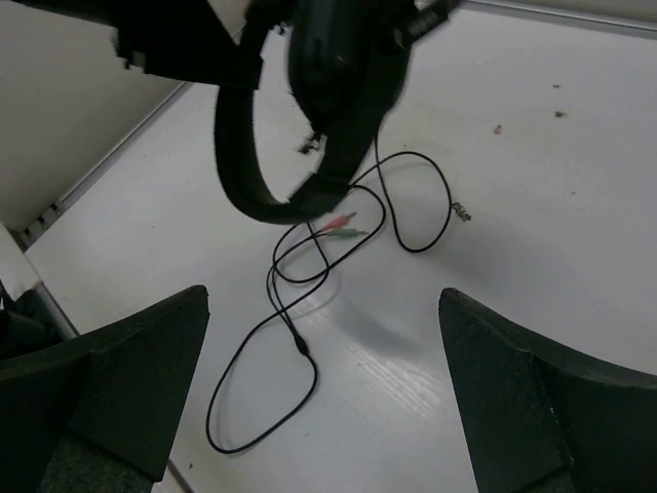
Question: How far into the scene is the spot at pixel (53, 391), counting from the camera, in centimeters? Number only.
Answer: 6.9

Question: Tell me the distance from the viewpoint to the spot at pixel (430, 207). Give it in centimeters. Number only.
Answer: 45.1

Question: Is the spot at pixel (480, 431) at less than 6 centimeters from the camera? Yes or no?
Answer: No.

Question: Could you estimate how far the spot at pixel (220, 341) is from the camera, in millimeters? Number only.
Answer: 449

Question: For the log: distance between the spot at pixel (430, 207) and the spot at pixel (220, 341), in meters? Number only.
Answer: 0.279

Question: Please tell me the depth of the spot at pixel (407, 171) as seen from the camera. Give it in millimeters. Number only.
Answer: 486

